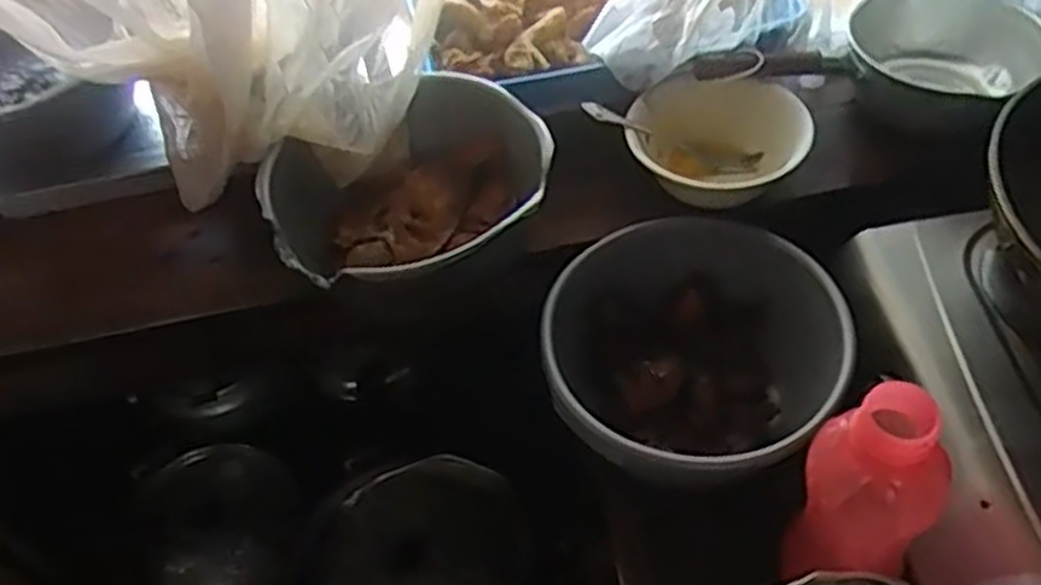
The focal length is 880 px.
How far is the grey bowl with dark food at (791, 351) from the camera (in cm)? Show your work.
Opposite edges: (540, 351), (855, 351)
Actual size ≈ 26.5 cm
Apparent size = 855 - 540 = 315 px
Distance = focal length · actual size / apparent size = 880 · 26.5 / 315 = 74.0 cm
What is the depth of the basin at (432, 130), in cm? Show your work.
Opposite edges: (277, 255), (547, 126)
Actual size ≈ 24.6 cm
Apparent size = √((547 - 277)² + (255 - 126)²) = 299 px
Distance = focal length · actual size / apparent size = 880 · 24.6 / 299 = 72.4 cm
